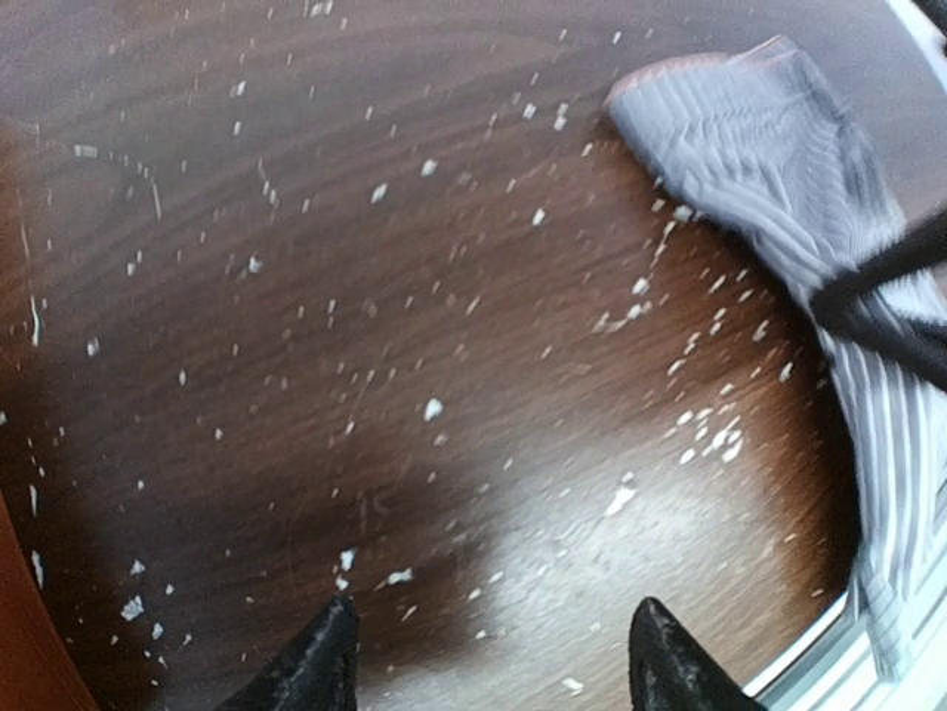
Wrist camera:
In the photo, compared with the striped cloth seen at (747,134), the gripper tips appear lower.
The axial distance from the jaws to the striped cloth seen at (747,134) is 15 cm.
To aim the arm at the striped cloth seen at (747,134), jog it 11 cm to the right and 10 cm up.
